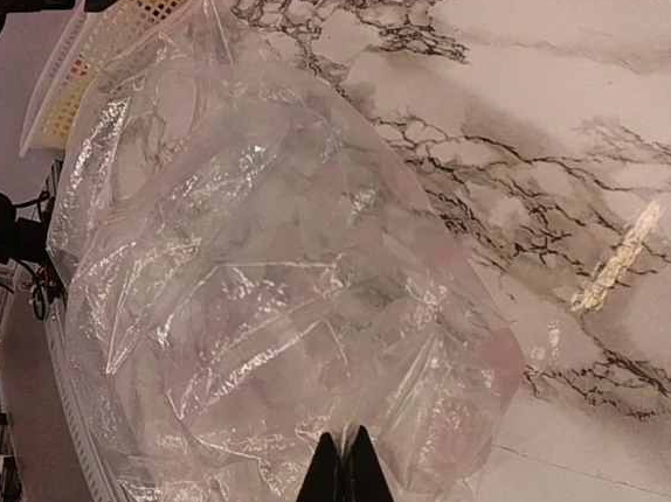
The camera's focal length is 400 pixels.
Question: Which one is more in the foreground, the spot at pixel (x=620, y=347) or the spot at pixel (x=567, y=130)?
Answer: spot at pixel (x=620, y=347)

Question: How far away does the spot at pixel (x=242, y=69) sit from the point where this was shot (meters)? Leave out the unit.
Answer: 0.303

Question: Now determine: the spot at pixel (x=434, y=159) or the spot at pixel (x=656, y=155), which is farther from the camera?
Answer: spot at pixel (x=434, y=159)

Question: Please determine how far apart the spot at pixel (x=620, y=347) and the spot at pixel (x=434, y=159) are. Measure in meters. Leave out the unit.
Answer: 0.125

